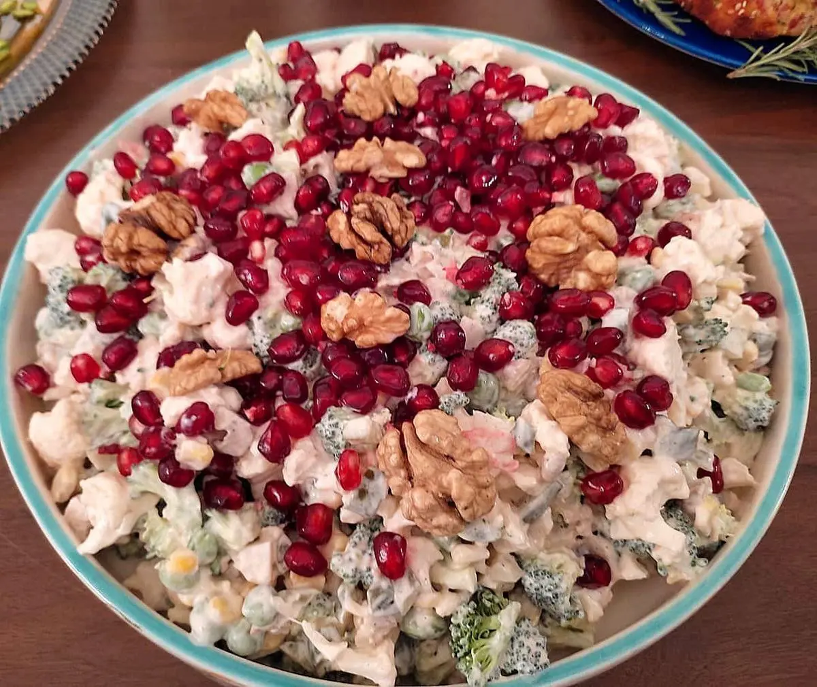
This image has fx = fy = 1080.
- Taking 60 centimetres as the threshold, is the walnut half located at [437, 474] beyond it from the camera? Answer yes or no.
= No
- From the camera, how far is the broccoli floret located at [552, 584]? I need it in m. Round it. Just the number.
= 0.27
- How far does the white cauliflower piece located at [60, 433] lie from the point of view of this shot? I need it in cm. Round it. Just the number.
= 29
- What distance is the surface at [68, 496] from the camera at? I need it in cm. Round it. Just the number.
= 29
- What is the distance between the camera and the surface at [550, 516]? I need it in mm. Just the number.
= 286
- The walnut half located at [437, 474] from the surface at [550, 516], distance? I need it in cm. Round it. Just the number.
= 4
